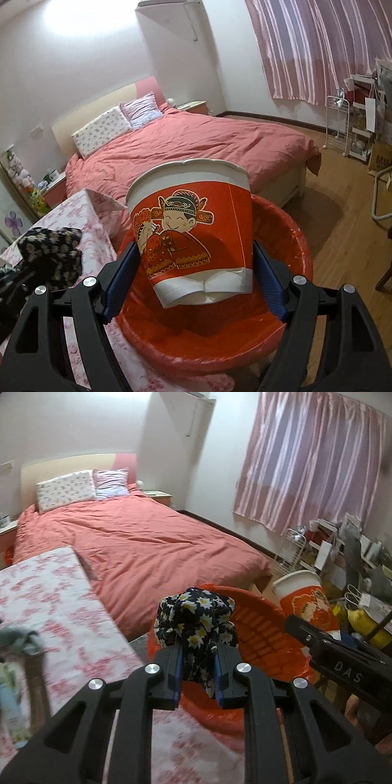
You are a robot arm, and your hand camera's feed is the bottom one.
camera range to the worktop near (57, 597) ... 25.3cm
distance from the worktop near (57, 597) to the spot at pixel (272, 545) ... 248.3cm
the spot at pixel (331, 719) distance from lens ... 4.0cm
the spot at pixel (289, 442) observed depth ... 150.5cm
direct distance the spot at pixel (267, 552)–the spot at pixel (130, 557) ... 202.2cm
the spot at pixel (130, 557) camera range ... 87.3cm
